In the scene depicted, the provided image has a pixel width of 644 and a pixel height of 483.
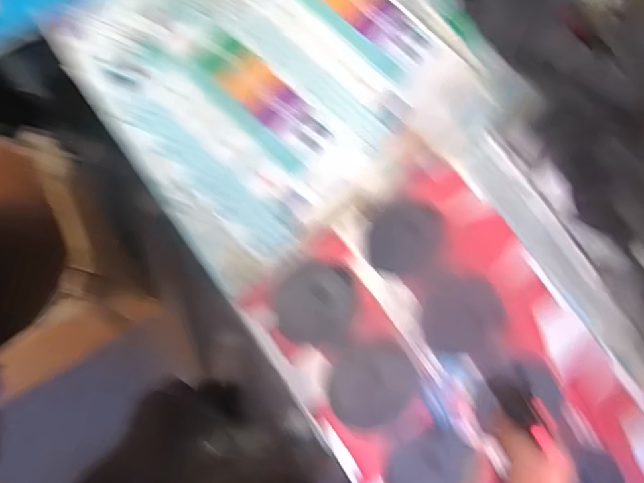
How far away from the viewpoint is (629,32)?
3.566 feet

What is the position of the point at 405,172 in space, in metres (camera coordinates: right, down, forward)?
(0.145, -0.121, 0.856)

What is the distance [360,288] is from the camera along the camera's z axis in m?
0.800

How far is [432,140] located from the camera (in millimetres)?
910

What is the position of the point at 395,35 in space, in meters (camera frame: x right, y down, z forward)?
(0.140, -0.394, 0.938)

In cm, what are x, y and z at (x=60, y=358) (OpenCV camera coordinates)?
(-53.1, 23.8, 95.2)

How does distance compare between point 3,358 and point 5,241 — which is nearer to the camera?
point 3,358

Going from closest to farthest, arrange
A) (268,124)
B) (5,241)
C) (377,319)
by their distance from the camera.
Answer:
1. (377,319)
2. (268,124)
3. (5,241)

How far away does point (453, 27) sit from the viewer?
941 millimetres

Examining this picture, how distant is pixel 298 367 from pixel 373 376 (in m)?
0.120

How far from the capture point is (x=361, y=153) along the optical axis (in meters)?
0.869

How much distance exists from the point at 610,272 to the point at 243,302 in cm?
61.6

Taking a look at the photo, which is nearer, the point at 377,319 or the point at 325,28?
the point at 377,319

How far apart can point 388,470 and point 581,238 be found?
510 mm

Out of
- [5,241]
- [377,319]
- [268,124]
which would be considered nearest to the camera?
[377,319]

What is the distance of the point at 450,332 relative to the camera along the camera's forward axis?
0.814m

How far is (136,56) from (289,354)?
0.606m

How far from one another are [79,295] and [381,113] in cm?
69.8

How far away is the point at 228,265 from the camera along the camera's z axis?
0.805m

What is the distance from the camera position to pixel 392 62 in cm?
93.0

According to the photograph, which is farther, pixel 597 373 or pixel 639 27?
pixel 639 27

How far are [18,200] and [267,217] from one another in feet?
2.031

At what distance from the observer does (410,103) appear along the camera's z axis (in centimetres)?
92.5
